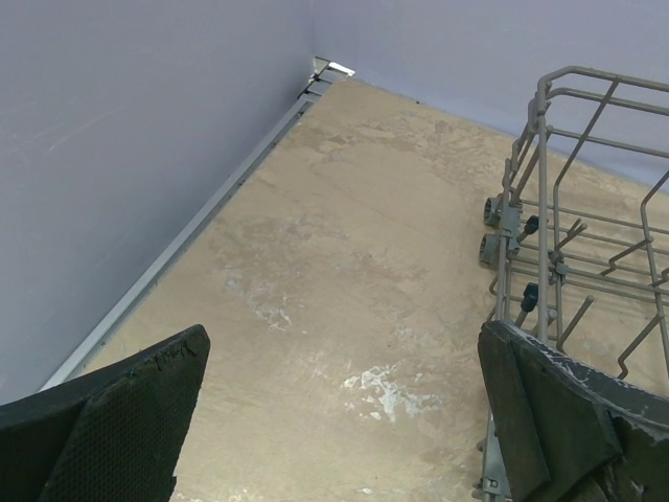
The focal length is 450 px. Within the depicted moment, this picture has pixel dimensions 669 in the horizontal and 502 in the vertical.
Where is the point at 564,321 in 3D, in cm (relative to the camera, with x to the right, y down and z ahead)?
(20.6, 6.3, 38.3)

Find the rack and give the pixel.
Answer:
[656,241]

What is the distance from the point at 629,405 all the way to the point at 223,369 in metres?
0.327

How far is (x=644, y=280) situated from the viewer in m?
0.408

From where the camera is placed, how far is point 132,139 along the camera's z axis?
0.380 meters

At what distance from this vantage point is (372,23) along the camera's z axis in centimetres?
53.2

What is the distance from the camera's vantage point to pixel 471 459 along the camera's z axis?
322mm

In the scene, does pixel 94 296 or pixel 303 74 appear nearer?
pixel 94 296

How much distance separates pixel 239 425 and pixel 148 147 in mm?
242

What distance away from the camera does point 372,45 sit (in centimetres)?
55.3

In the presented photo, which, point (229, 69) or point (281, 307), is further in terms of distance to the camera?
point (229, 69)

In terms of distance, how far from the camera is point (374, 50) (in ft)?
1.824

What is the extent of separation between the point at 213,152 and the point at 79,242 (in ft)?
0.538

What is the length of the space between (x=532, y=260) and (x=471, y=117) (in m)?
0.215

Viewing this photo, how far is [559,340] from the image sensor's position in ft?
1.197

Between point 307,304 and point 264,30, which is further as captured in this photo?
point 264,30

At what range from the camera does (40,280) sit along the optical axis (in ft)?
1.151

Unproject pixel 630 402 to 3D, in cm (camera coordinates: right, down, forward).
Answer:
(5.3, 2.7, 7.5)
